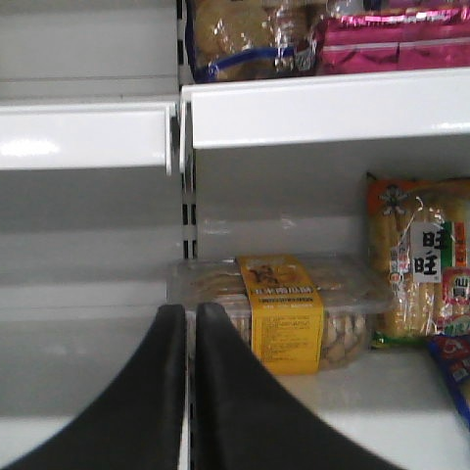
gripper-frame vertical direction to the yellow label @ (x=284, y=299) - Down.
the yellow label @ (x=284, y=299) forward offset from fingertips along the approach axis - 33.3 centimetres.
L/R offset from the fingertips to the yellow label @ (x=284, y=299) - Right: 10.3 centimetres.
